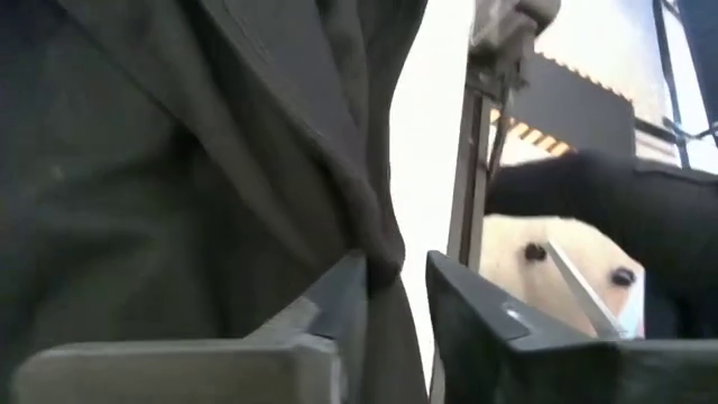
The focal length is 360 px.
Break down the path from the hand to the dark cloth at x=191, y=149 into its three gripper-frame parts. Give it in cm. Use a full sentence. Along the gripper's own axes, the dark cloth at x=191, y=149 is offset from the fingertips by 8 cm to the left, 3 cm up and 4 cm forward.
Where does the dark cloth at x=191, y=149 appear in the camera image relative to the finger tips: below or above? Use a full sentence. The dark cloth at x=191, y=149 appears above the finger tips in the camera image.
